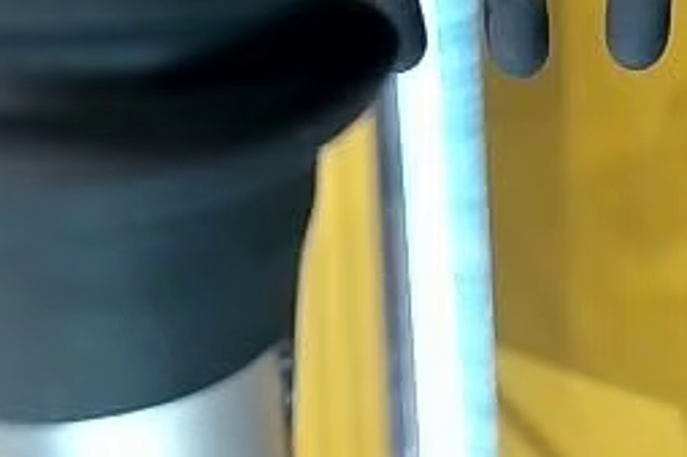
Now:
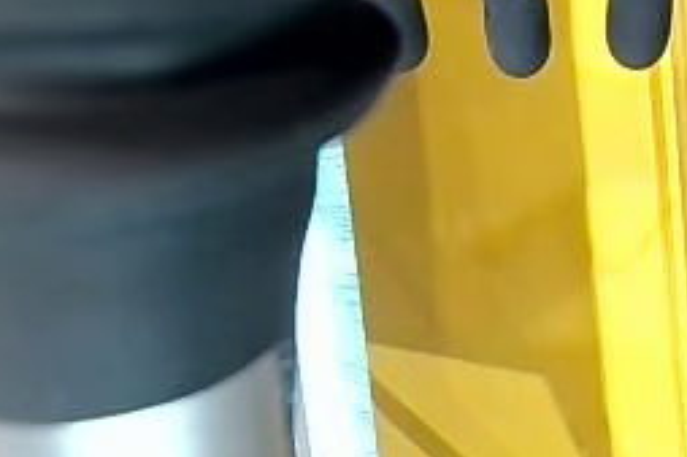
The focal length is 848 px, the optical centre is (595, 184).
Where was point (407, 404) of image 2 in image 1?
[525, 408]
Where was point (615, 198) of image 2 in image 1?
out of view
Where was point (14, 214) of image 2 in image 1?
on the gripper
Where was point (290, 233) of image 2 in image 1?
on the gripper
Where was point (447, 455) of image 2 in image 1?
out of view
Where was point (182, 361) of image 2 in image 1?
on the gripper
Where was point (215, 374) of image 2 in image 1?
on the gripper
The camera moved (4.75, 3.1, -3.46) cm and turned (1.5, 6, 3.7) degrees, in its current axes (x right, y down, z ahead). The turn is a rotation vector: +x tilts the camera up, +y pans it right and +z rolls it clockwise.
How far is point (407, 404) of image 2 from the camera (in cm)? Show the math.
Same point in image 1: (525, 408)
Lens distortion: small
With the camera's turn undone = (525, 408) rotated by (-1.5, -6, -3.7) degrees = (449, 442)
Parallax in x = 449 - 407 = 42 px
Pixels from centre = 449 - 595 = -146 px
Depth = (focal length × move right - pixels from centre × move ahead) / parallax = (848 × 4.75 - (-146) × (-3.46)) / 42 = (4028 - 505.16) / 42 = 3522.84 / 42 = 83.9 cm
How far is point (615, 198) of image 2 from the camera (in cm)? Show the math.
Same point in image 1: out of view, so can't triangulate
Depth by eye ≈ 61.2 cm
